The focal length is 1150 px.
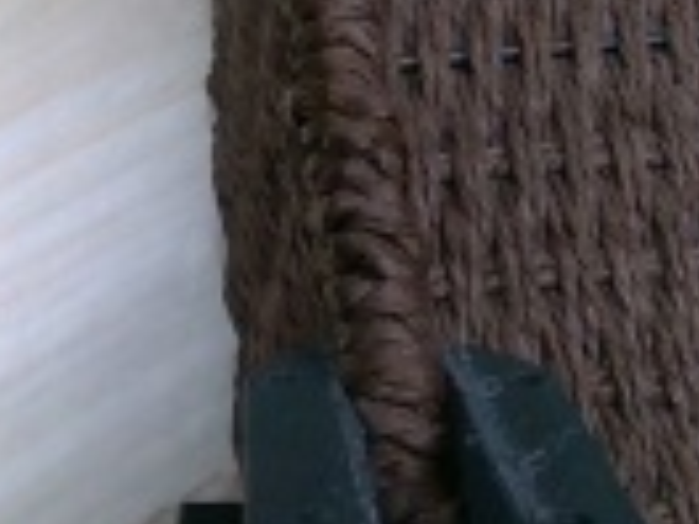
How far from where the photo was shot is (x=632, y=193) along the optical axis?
0.730ft

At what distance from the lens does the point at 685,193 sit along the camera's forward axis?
22.4 cm

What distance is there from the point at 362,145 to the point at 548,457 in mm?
42

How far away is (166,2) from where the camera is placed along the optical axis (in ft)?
0.84

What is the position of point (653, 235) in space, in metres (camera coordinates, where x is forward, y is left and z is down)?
(0.220, -0.057, -0.005)

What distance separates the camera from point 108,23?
253mm

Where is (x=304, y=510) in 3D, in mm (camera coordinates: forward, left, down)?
(80, 3, 18)

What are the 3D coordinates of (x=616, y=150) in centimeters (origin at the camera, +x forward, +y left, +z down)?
(22.6, -5.1, -2.1)

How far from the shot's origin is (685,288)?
8.48 inches

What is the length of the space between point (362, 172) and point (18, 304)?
0.422 ft

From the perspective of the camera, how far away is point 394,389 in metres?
0.10

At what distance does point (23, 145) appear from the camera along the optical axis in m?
0.24

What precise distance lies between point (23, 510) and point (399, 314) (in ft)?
0.42

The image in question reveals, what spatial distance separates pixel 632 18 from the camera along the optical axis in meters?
0.24

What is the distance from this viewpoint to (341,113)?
119mm

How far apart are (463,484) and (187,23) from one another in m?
0.18

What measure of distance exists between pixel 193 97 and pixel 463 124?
5.9cm
